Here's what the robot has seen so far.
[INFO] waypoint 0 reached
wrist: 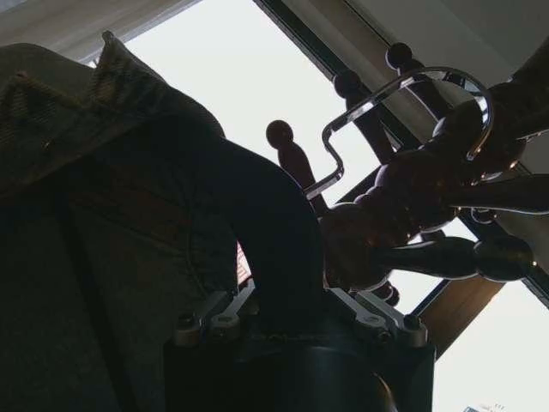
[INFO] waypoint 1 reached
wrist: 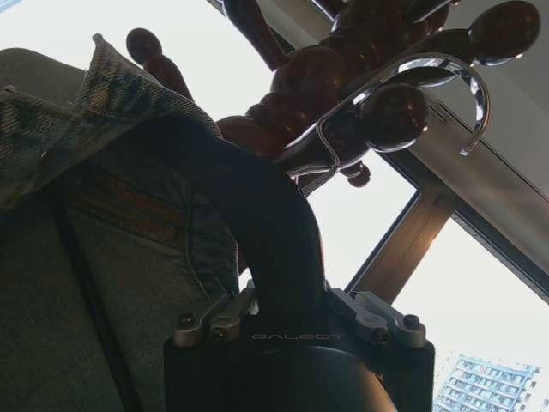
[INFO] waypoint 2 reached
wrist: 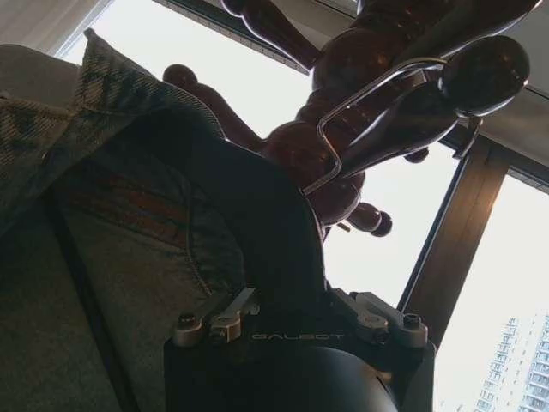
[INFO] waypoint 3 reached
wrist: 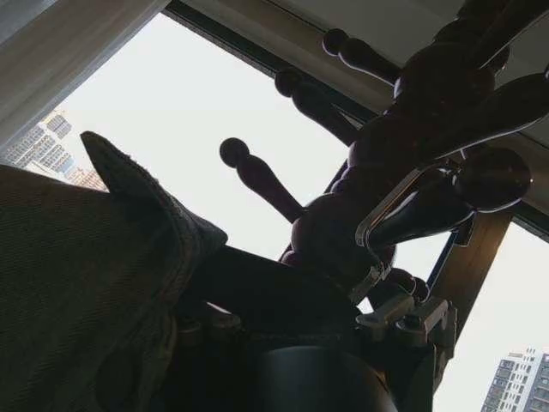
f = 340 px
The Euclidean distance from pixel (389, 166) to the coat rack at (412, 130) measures 4.3 centimetres.
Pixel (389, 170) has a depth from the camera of 27.5 centimetres.
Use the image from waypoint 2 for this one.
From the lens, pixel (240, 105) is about 124.4 centimetres away.
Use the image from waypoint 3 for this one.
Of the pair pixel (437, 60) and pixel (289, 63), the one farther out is pixel (289, 63).
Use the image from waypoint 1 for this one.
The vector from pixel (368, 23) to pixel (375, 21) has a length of 0.6 centimetres.
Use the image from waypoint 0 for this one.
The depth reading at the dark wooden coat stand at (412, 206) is 32.2 centimetres.
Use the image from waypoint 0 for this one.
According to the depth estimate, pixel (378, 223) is 31.5 centimetres from the camera.
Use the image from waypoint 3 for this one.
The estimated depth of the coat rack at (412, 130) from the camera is 28.8 centimetres.
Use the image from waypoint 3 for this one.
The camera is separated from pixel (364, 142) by 29.6 centimetres.
